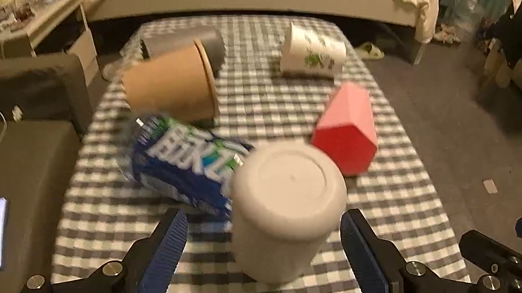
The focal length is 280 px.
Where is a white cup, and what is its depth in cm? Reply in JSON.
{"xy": [285, 210], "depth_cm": 14.2}
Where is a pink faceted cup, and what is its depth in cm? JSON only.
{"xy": [347, 132], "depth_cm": 24.4}
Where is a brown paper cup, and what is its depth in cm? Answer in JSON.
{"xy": [170, 88], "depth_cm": 25.8}
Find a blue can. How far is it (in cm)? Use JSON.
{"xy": [182, 168], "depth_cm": 20.3}
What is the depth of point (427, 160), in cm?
98.9
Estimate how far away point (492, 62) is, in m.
1.303
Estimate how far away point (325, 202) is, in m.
0.148
